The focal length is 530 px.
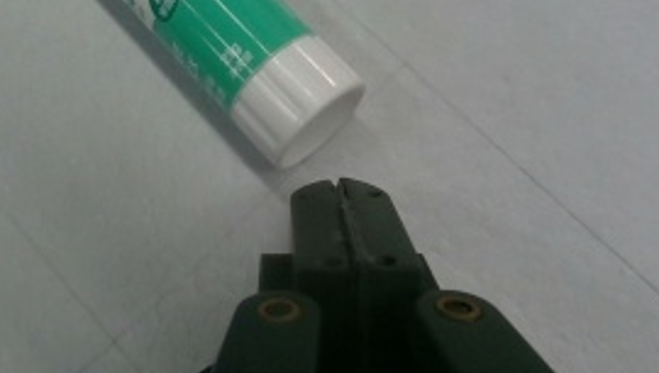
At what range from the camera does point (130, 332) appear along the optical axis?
11.6 cm

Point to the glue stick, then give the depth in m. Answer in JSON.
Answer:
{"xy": [198, 18], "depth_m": 0.103}

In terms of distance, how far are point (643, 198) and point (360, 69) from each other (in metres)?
0.069

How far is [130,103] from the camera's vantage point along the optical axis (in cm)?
12.5

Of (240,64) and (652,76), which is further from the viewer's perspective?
(652,76)

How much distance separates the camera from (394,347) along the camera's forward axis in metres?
0.078

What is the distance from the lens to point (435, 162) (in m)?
0.123

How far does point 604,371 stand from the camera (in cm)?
11.5

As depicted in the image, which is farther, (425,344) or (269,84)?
(269,84)

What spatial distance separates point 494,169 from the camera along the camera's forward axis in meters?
0.122

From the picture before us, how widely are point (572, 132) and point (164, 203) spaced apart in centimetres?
9.4

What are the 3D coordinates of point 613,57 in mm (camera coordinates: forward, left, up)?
(127, -65, 30)

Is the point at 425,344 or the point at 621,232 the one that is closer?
the point at 425,344

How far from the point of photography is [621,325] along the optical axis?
11.7 cm

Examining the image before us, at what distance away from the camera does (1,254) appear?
11.9cm

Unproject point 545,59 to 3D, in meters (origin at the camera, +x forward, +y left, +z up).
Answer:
(0.127, -0.049, 0.029)

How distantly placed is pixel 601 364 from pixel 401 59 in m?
0.079

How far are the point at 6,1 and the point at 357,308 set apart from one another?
0.122m
